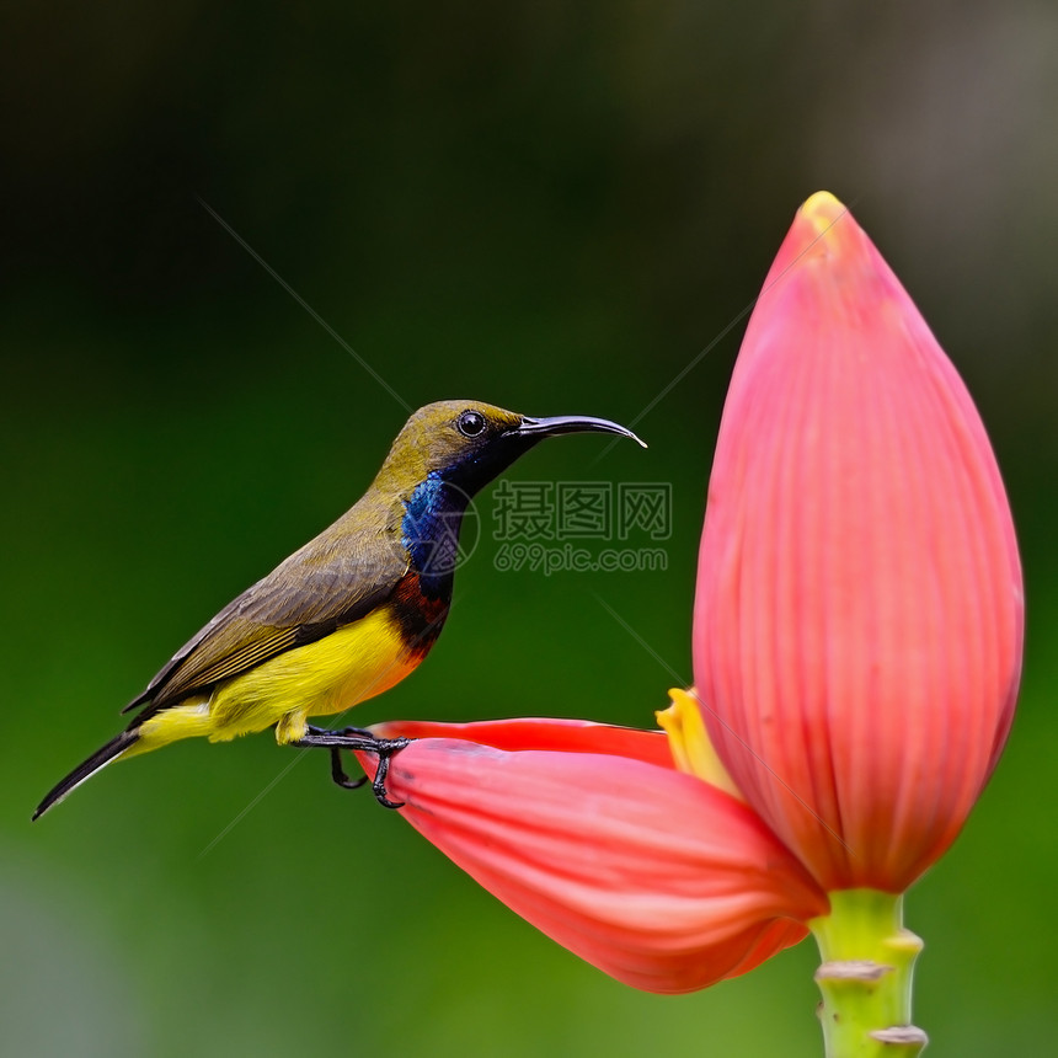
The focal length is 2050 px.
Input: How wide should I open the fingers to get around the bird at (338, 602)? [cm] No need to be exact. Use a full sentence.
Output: The width across the bird at (338, 602) works out to 4 centimeters.
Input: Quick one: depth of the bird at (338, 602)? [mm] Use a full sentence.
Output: The bird at (338, 602) appears at a camera distance of 337 millimeters.
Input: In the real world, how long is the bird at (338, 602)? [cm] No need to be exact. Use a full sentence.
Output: The physical length of the bird at (338, 602) comes to roughly 12 centimeters.
